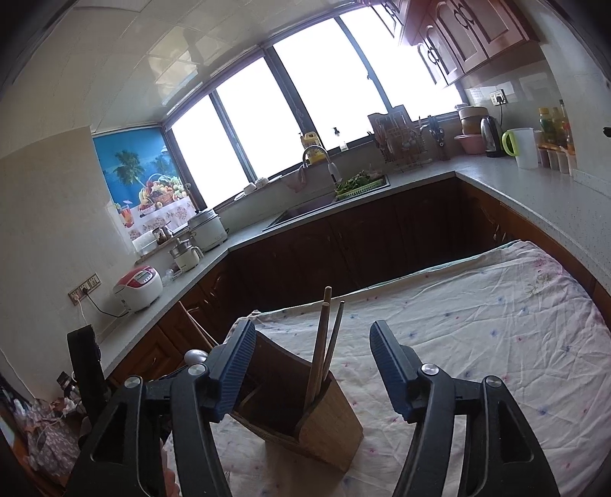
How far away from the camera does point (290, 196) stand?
1785 mm

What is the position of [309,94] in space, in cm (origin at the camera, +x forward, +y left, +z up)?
(154.4, 0.5, 134.5)

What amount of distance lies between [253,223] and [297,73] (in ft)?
4.46

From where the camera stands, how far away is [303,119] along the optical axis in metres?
1.64

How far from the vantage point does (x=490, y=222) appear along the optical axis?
68.0cm

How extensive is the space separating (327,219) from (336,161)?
1.933ft

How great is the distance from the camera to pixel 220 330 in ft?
4.18

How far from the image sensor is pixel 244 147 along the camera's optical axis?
190.7 cm

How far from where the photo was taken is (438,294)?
39.7 centimetres

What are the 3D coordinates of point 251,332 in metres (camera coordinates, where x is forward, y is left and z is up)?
(0.114, 0.030, -0.036)

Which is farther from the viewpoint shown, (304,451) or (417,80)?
(417,80)

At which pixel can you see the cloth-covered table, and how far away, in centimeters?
(477, 325), 29.1 centimeters

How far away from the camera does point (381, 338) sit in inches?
3.84

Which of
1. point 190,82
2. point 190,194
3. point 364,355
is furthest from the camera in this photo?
point 190,194

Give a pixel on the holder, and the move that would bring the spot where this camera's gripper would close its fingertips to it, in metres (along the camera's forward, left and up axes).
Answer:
(317, 421), offset (0.036, -0.005, -0.096)

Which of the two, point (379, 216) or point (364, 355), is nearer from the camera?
point (364, 355)

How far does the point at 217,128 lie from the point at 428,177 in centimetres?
189.6

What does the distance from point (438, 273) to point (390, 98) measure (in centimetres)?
162.4

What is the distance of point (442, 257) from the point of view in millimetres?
1147
